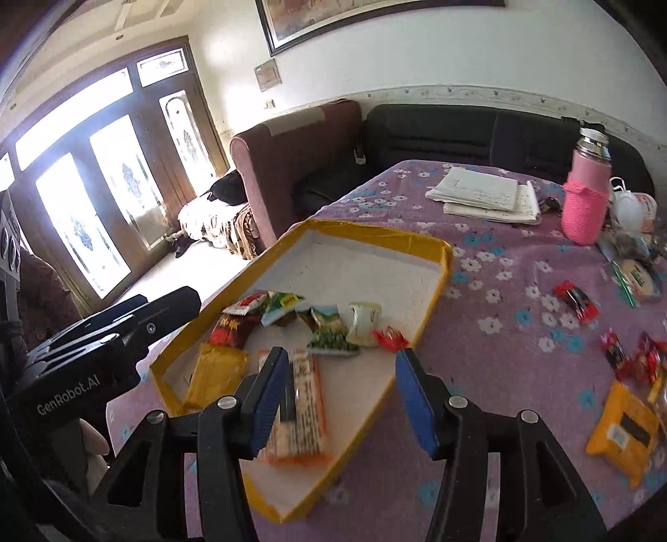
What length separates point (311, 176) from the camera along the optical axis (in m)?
1.377

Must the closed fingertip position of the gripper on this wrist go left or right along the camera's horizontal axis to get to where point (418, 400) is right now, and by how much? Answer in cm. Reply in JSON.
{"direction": "right", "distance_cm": 2.7}

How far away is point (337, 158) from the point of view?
1500 mm

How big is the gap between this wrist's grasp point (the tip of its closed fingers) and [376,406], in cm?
6.0

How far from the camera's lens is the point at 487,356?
8.15 inches

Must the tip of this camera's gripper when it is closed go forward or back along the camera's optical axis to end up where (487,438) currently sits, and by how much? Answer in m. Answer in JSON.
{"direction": "back", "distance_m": 0.070}

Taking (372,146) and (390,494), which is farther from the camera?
(372,146)

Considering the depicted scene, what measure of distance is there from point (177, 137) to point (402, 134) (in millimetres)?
2561

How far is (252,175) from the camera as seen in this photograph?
1184mm

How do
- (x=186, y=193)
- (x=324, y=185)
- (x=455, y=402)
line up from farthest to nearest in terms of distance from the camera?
(x=186, y=193), (x=324, y=185), (x=455, y=402)

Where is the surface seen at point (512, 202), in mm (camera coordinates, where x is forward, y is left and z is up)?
(367, -308, 151)

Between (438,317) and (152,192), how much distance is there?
3.151 metres

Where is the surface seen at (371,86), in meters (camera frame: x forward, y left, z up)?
(1.386, -0.222, 1.402)

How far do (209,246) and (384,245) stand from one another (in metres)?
2.380

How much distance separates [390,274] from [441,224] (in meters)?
0.108

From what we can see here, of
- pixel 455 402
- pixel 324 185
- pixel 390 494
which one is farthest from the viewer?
pixel 324 185

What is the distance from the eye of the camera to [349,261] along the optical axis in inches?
13.68

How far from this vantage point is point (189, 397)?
0.202m

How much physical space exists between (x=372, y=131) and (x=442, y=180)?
1169mm

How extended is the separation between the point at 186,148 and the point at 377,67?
233.4 cm

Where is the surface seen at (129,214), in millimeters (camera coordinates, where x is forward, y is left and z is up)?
(2034, 2316, 802)

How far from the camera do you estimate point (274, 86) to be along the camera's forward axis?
177.9 centimetres

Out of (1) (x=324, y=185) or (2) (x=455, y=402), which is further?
(1) (x=324, y=185)

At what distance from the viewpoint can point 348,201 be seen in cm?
48.1

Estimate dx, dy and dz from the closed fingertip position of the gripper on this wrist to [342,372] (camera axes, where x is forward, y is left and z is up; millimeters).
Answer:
(100, -2, -43)

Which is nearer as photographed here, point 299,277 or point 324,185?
point 299,277

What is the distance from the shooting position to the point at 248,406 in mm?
73
